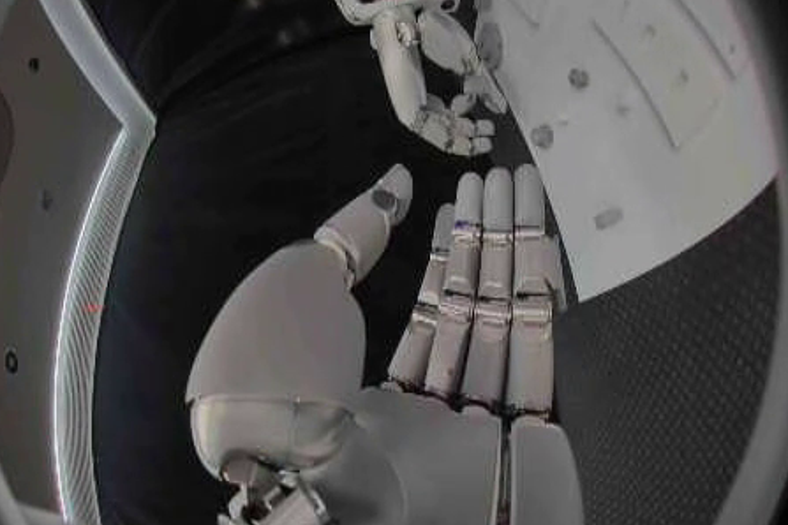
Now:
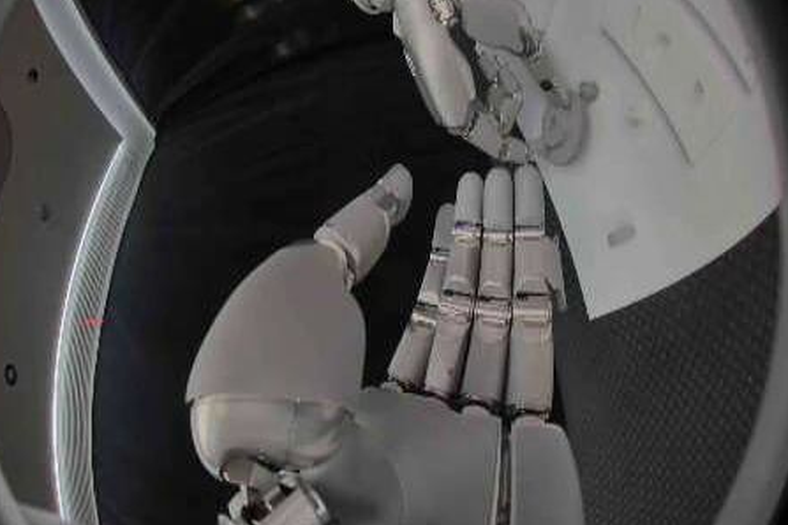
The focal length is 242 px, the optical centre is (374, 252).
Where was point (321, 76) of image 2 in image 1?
[322, 65]
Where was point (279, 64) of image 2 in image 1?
[280, 52]
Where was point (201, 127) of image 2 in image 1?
[202, 115]
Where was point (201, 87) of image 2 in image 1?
[202, 75]
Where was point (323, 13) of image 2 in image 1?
[324, 2]
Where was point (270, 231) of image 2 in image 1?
[270, 217]
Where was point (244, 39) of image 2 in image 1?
[245, 28]
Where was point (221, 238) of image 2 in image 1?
[221, 224]
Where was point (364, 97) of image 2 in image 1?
[364, 87]
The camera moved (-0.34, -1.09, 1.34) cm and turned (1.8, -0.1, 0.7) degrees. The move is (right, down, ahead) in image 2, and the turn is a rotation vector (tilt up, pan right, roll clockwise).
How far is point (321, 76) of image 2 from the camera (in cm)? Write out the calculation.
Same point in image 1: (322, 65)
Lens distortion: too large to triangulate
Depth by eye ≈ 130.0 cm
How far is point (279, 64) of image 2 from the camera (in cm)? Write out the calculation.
Same point in image 1: (280, 52)
Lens distortion: too large to triangulate
Depth by eye ≈ 133.2 cm
